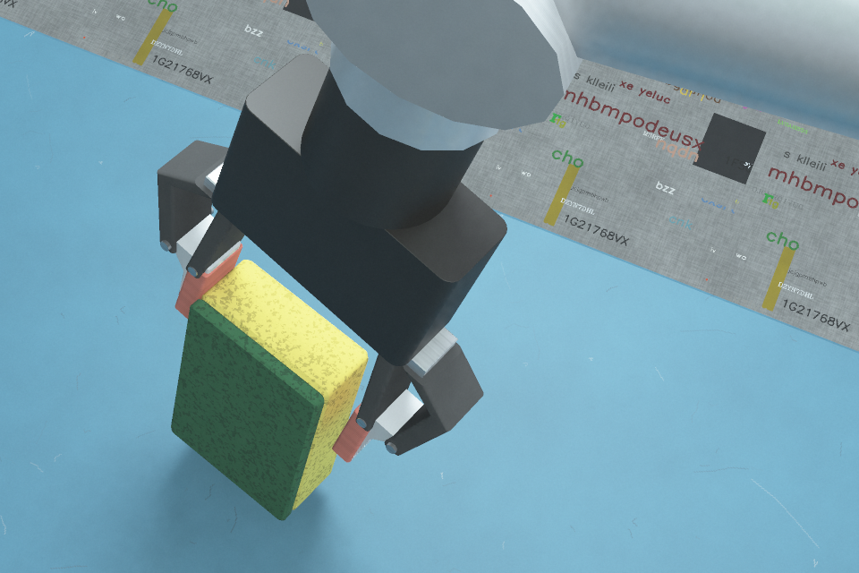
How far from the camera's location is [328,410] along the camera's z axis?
670 millimetres

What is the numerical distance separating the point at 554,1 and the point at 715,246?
4.558 ft

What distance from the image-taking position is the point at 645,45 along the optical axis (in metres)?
0.41

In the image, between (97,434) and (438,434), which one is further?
(97,434)

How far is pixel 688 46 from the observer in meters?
0.40

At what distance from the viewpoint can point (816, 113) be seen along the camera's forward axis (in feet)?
1.28

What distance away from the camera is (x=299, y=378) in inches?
25.82

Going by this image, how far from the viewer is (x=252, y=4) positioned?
6.227 ft

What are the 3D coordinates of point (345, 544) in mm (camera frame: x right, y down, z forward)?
(-37, 115, 752)

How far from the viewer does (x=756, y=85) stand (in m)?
0.39

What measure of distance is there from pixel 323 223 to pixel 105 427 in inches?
9.73

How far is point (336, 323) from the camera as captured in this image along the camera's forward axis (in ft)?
2.61

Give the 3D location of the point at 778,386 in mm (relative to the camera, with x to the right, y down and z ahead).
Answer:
(163, 47, 787)

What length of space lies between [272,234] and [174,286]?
0.22 m

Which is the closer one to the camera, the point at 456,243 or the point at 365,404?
the point at 456,243

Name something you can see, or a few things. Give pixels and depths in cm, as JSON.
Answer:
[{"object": "sponge", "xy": [265, 388], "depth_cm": 66.8}]

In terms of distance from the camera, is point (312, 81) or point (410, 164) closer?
point (410, 164)

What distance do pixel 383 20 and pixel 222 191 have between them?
16.6 centimetres
